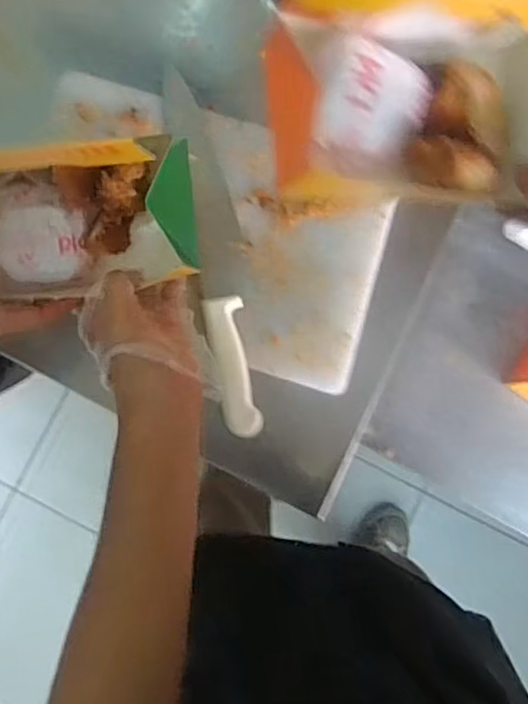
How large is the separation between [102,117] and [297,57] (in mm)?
286

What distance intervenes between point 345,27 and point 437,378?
431 mm

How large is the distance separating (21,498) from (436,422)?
99.6 cm

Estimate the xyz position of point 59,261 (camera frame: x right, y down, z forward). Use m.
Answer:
(-0.154, -0.071, 0.462)

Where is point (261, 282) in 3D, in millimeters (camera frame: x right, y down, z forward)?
(-4, -71, 605)

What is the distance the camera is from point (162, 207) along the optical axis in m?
0.49

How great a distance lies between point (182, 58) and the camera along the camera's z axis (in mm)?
599

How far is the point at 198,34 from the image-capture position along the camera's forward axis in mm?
605

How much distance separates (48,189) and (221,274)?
0.666 ft

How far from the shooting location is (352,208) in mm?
609

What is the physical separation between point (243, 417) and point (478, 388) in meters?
0.28

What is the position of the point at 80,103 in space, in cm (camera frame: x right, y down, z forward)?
(-18.3, -24.9, 59.1)

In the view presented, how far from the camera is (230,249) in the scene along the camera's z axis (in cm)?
60.3

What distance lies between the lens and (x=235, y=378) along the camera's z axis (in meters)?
0.59

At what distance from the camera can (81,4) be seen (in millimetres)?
596

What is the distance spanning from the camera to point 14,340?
498 millimetres

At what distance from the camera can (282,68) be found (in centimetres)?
38.3

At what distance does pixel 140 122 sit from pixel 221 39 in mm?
124
